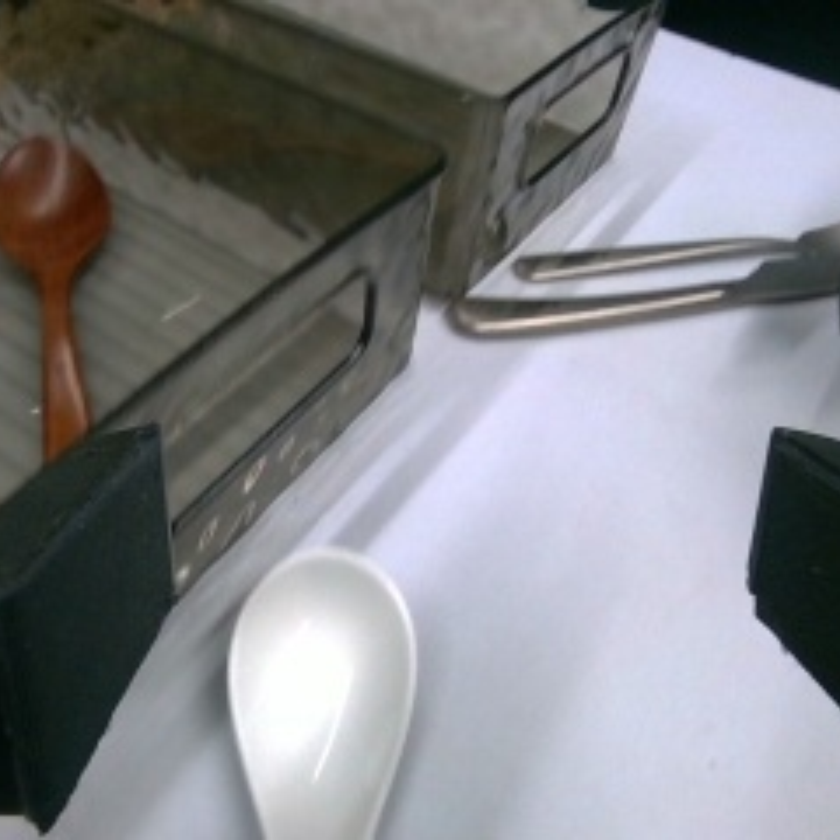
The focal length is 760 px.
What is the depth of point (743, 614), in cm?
20.8
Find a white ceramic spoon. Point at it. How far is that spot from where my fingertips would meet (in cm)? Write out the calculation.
Where the fingertips would meet: pixel (464, 462), depth ≈ 11.2 cm
White ceramic spoon: pixel (320, 691), depth ≈ 17.5 cm
Ahead = object depth - fingertip depth = 17.5 - 11.2 = 6.3 cm
Right of the fingertips ≈ -2.7 cm
Down from the fingertips ≈ 5.7 cm
Total distance = √(ahead² + right² + down²) = √(6.3² + (-2.7)² + 5.7²) = 8.9 cm
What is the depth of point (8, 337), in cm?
24.3
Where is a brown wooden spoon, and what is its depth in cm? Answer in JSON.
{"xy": [54, 264], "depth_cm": 25.2}
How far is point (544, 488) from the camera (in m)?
0.228
